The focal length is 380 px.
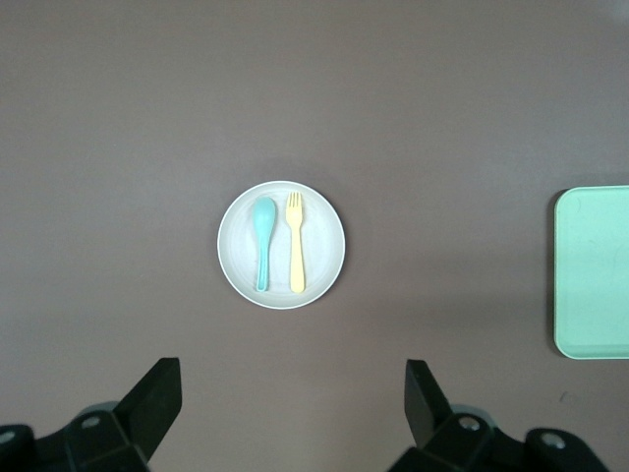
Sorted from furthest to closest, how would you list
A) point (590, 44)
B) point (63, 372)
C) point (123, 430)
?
point (63, 372) > point (590, 44) > point (123, 430)

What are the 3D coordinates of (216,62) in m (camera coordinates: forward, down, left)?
(0.605, -0.284, 0.161)

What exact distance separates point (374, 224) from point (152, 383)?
1.660 ft

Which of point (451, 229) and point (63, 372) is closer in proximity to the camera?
point (451, 229)

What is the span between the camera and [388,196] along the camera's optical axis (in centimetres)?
60.2

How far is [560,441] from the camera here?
94 mm

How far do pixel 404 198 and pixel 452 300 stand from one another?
18.0 cm

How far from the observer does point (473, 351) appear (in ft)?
1.988

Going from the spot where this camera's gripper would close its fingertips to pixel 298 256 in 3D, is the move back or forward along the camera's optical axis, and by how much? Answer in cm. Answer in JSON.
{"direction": "forward", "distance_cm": 44.1}

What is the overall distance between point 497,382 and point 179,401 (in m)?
0.595

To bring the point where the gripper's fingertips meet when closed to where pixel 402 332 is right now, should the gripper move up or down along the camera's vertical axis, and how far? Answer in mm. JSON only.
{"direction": "down", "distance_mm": 86}

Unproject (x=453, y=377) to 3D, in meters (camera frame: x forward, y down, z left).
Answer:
(0.610, 0.220, -0.219)

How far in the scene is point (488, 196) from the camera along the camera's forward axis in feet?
1.944

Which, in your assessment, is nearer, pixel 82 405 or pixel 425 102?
pixel 425 102

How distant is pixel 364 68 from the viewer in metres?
0.593

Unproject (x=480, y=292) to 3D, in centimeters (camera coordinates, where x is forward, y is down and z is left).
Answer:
(60.1, 8.3, -25.7)

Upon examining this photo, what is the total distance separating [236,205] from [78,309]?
0.328 metres

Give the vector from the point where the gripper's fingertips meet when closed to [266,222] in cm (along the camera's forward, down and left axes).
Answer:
(42.9, -8.9, 6.8)

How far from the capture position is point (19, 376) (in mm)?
651

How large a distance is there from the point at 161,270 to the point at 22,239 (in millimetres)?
247

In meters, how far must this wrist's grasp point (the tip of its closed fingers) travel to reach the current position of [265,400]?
0.514

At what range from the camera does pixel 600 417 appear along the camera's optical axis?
60.0 centimetres

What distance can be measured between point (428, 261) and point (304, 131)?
0.285m

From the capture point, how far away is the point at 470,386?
1.999ft

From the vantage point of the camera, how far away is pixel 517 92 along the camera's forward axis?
0.582 metres

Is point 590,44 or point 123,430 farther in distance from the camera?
point 590,44

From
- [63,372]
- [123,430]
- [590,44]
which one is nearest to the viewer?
[123,430]
